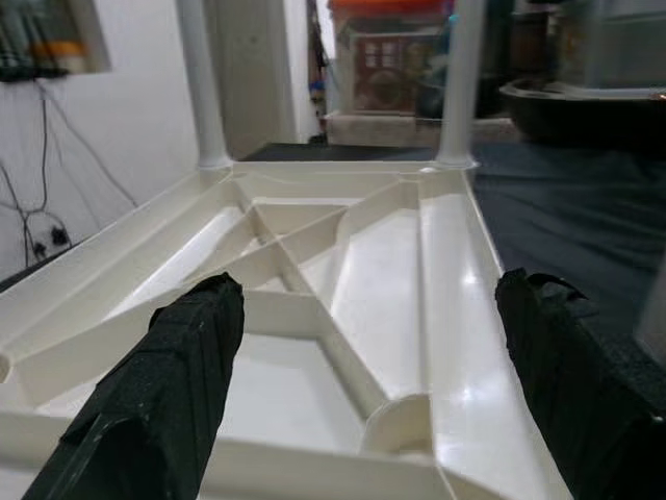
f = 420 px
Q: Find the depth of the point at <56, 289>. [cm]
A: 25.5 cm.
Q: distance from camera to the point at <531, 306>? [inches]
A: 3.4 in.
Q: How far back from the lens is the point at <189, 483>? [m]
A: 0.073 m.
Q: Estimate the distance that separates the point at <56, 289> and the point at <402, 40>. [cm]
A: 90.1 cm.
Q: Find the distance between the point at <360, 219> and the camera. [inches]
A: 14.0 in.
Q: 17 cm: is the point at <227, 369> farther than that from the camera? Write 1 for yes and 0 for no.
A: 0
